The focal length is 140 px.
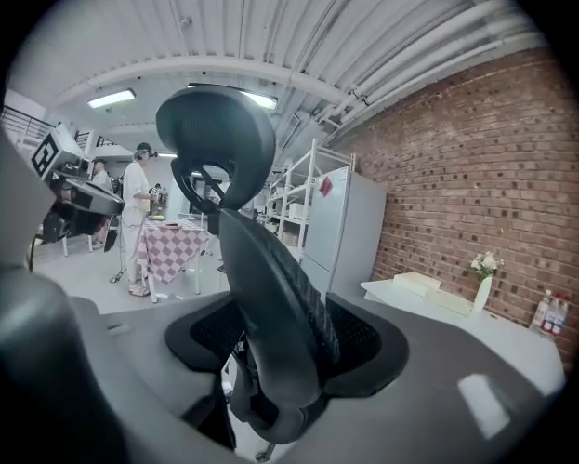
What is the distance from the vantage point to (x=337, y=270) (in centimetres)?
113.1

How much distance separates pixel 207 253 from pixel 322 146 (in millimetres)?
3303

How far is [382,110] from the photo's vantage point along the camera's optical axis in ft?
3.926

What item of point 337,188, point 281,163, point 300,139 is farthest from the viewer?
point 281,163

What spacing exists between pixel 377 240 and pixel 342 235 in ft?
1.553

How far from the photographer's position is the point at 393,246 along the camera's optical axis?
1.155 metres

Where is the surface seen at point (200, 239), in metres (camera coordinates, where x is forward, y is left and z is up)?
(1.344, 0.947, -0.086)

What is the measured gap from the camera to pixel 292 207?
2.079 m

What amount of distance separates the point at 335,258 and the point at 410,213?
2.575ft

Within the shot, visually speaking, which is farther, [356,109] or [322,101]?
[322,101]

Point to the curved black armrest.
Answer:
(269, 271)

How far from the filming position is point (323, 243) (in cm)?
124.0

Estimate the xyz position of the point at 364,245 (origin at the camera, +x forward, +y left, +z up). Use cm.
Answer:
(119.2, -68.2, -12.2)

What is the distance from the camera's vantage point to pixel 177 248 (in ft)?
3.767

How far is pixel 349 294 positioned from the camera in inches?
49.11

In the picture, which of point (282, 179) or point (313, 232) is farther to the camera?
point (282, 179)

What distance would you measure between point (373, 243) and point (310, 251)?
61.6cm

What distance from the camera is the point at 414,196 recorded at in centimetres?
97.8
